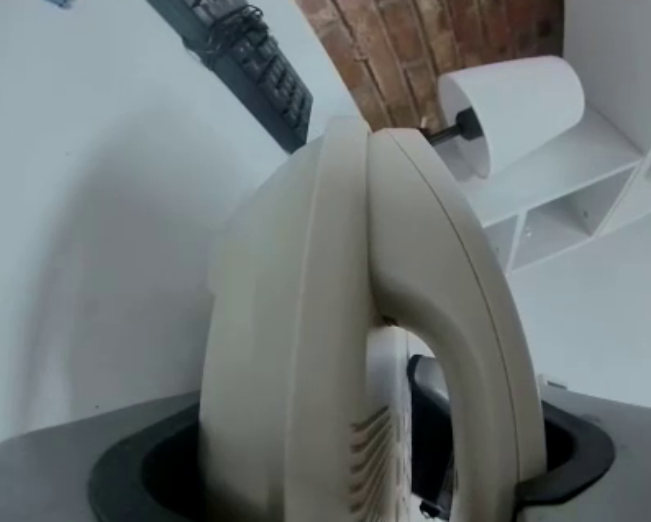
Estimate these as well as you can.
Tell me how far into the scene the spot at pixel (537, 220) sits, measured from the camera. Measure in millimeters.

I'd say 494 mm.

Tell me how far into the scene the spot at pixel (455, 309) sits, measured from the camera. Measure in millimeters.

I'd say 61 mm.

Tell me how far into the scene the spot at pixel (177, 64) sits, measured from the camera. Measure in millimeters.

I'd say 146 mm.

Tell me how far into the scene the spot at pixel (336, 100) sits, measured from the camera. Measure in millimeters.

I'd say 360 mm.

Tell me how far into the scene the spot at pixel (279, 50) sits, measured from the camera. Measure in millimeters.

I'd say 259 mm.

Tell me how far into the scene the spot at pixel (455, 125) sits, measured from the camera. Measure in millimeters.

I'd say 301 mm.

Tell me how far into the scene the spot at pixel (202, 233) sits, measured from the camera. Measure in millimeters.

It's roughly 140 mm from the lens.

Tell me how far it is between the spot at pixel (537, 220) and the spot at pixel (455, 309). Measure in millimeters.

Roughly 667 mm in a straight line.

